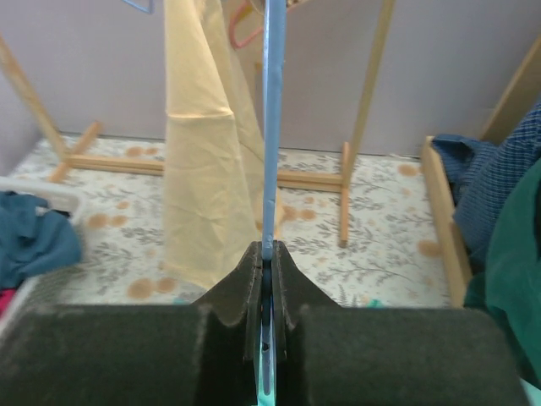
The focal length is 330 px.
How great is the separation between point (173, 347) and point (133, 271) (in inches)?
22.67

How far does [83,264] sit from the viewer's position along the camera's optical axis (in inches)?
22.19

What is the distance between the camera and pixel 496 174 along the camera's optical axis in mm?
372

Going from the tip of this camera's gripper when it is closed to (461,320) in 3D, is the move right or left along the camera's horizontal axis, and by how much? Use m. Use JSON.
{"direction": "right", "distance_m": 0.021}

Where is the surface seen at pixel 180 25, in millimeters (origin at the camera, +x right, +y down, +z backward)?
(-61, -122, -222)

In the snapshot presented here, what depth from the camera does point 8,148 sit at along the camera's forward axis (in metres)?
0.74

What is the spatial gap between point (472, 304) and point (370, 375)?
0.51m

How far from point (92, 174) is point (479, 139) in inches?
32.02

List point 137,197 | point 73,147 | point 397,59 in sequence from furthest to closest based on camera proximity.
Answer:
point 73,147, point 137,197, point 397,59

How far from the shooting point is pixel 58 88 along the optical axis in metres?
0.74

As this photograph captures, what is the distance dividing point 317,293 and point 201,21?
0.22m

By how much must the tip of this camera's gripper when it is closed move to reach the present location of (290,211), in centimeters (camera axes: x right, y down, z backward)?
(3.9, -0.9, -49.1)

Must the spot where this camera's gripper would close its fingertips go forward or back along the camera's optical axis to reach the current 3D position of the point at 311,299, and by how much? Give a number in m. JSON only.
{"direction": "back", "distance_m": 0.067}

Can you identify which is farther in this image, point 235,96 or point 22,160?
point 22,160

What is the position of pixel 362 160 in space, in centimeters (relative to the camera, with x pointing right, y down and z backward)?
(20.4, -10.3, -73.9)

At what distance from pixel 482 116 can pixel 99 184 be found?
0.80m

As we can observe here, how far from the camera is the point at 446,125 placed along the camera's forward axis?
0.69 m

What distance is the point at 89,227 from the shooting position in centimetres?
61.6

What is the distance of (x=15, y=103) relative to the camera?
0.75 meters

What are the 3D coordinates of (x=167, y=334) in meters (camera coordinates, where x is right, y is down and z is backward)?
(-0.010, 0.013, -0.033)

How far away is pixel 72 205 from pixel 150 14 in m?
0.37

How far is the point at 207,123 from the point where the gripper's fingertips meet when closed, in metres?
0.14

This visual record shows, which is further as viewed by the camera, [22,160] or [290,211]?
[22,160]

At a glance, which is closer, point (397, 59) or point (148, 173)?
point (397, 59)

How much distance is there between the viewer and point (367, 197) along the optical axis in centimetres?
66.6

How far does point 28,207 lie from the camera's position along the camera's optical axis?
1.526ft

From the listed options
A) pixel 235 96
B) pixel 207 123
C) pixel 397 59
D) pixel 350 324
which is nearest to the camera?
pixel 350 324
